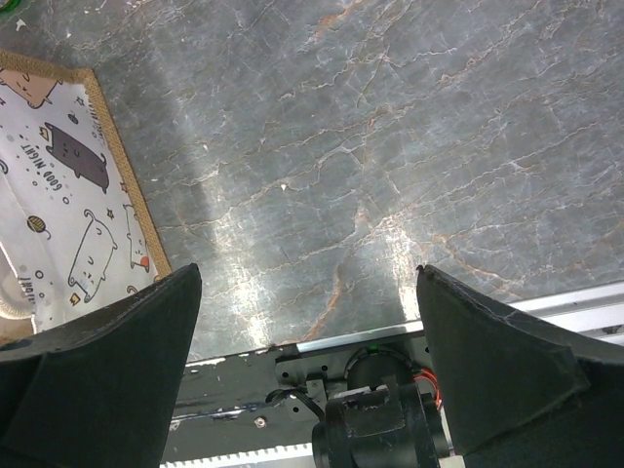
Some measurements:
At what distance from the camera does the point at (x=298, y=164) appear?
I'd estimate 339 mm.

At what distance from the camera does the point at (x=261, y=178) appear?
I'd estimate 346 mm.

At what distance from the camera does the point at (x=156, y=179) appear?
I'd estimate 356 mm.

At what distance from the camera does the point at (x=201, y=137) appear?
I'd estimate 343 mm.

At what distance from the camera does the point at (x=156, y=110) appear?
I'd estimate 342 mm.

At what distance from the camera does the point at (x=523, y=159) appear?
I'd estimate 319 mm.

